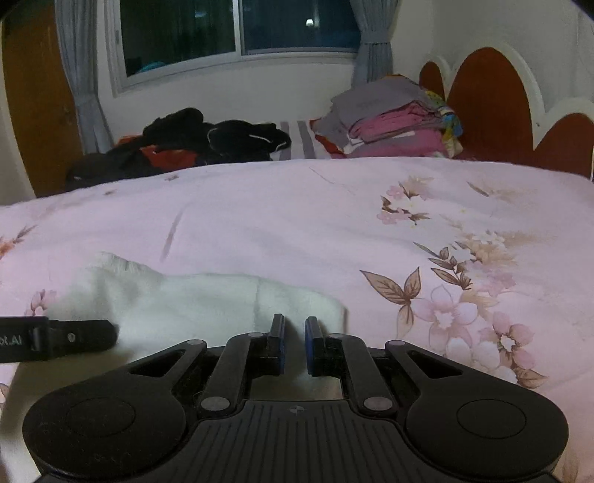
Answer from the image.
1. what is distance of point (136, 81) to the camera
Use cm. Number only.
138
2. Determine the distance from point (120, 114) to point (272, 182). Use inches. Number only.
74
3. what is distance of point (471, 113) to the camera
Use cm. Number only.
99
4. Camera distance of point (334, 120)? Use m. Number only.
1.36
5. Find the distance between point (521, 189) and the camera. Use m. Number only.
0.32
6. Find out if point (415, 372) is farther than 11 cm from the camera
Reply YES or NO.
NO.
